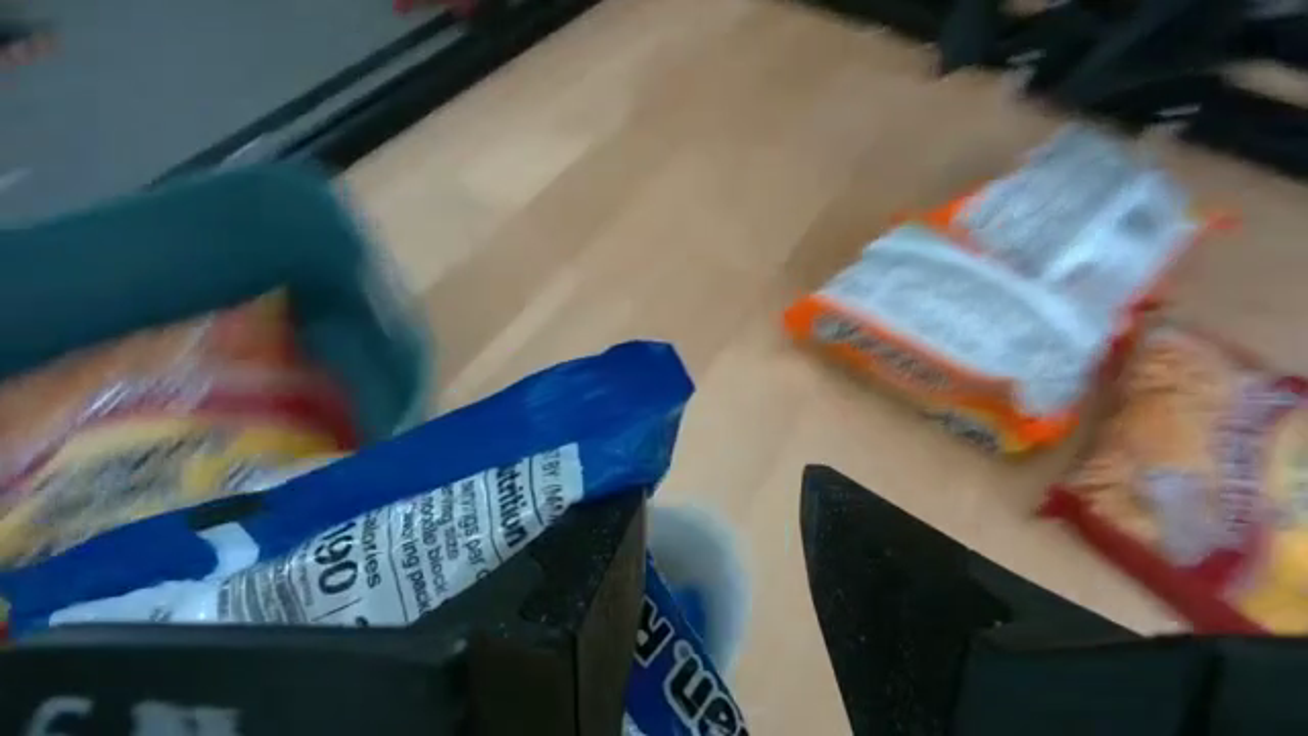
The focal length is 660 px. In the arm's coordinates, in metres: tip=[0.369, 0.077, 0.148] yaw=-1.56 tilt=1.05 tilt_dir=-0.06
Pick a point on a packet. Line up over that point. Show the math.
Packet: pixel (1182, 493)
Where the gripper would land: (636, 716)
Gap right in the picture ≈ 0.213 m
Gap up in the picture ≈ 0.076 m
Picture right, in the arm's axes = (cos(yaw), sin(yaw)) = (cos(-1.56), sin(-1.56)) = (0.011, -1.000)
Picture up, in the arm's axes = (-sin(yaw), cos(yaw)) = (1.000, 0.011)
Move = gap right × picture right + gap up × picture up = 0.213 × (0.011, -1.000) + 0.076 × (1.000, 0.011) = (0.078, -0.212) m
Goal = tip + move = (0.369, 0.077) + (0.078, -0.212) = (0.447, -0.135) m
Distance to move = √(0.078² + (-0.212)²) = 0.226 m
Lined up to begin with (within 0.02 m)? 0.226 ≥ 0.02, so no
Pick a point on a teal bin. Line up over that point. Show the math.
Teal bin: pixel (184, 248)
Where the gripper would land: (636, 716)
Gap right in the picture ≈ -0.183 m
Gap up in the picture ≈ 0.143 m
Picture right, in the arm's axes = (cos(yaw), sin(yaw)) = (cos(-1.56), sin(-1.56)) = (0.011, -1.000)
Picture up, in the arm's axes = (-sin(yaw), cos(yaw)) = (1.000, 0.011)
Move = gap right × picture right + gap up × picture up = -0.183 × (0.011, -1.000) + 0.143 × (1.000, 0.011) = (0.141, 0.185) m
Goal = tip + move = (0.369, 0.077) + (0.141, 0.185) = (0.510, 0.262) m
Distance to move = √(0.141² + 0.185²) = 0.233 m
Lined up to begin with (within 0.02 m)? 0.233 ≥ 0.02, so no
